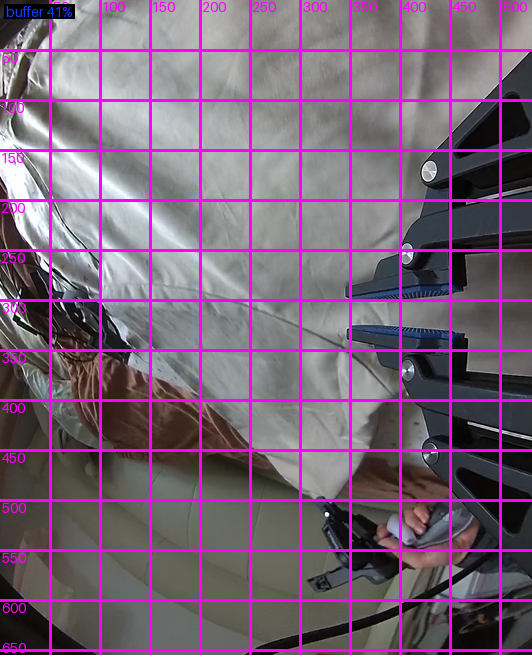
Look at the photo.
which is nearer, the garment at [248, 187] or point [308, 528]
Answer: garment at [248, 187]
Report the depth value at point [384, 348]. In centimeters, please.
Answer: 9.4
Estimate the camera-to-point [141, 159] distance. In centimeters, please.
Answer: 12.7
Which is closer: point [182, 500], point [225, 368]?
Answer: point [225, 368]
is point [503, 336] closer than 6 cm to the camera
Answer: no
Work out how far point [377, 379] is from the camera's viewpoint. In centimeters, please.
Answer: 16.8
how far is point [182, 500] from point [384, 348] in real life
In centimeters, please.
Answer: 86.0
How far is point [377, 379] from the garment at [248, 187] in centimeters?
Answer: 14.1
